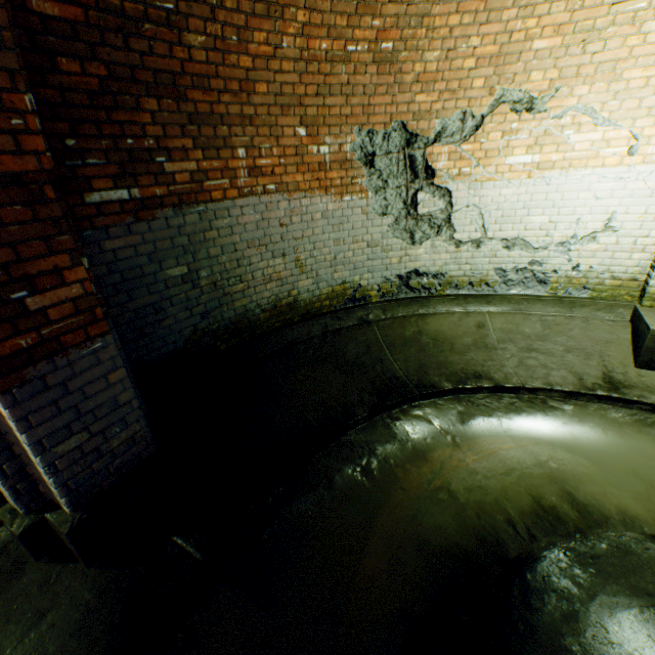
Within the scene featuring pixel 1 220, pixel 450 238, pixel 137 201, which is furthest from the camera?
pixel 450 238

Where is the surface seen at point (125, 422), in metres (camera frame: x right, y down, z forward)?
(-1.52, 0.71, 2.46)

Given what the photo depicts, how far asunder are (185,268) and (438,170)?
11.0ft

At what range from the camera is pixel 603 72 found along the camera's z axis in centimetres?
348

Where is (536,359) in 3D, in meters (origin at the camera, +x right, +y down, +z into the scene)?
(2.70, 0.42, 4.23)

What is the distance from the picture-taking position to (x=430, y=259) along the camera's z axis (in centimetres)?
479

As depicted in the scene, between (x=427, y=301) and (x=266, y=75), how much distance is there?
135 inches

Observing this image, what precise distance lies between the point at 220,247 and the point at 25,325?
198 cm

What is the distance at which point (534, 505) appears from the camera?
8.76 feet

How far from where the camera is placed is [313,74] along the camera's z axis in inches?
133

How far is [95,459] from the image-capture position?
7.57ft

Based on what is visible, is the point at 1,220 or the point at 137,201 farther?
the point at 137,201

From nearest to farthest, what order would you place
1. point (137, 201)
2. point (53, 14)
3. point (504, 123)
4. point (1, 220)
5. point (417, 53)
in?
point (1, 220) → point (53, 14) → point (137, 201) → point (417, 53) → point (504, 123)

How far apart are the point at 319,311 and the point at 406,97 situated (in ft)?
9.17

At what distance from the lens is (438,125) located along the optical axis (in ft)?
13.1

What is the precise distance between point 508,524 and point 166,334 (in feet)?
11.4

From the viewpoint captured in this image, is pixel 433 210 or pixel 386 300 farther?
pixel 386 300

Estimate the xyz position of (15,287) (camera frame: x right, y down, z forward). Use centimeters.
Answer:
(-171, -22, 179)

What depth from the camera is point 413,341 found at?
4.68 metres

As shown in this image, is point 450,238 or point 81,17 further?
point 450,238

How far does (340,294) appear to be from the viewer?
474 cm

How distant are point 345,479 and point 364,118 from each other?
3.95 meters

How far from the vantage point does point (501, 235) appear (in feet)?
14.9
